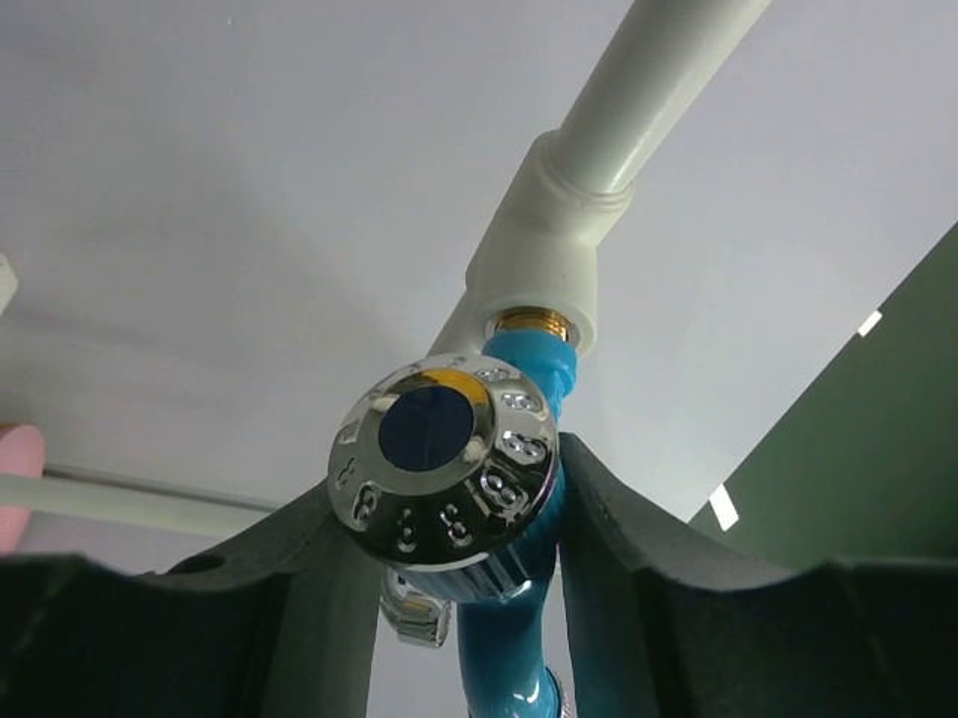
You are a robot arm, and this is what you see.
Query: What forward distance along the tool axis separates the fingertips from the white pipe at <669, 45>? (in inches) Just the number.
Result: 2.2
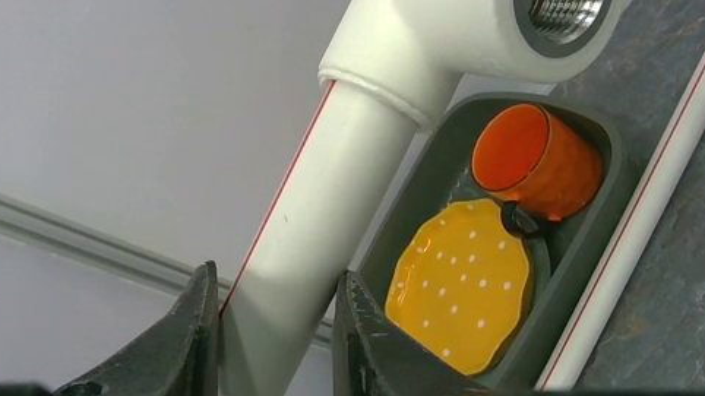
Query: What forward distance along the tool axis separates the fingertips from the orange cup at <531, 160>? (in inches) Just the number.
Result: 10.7
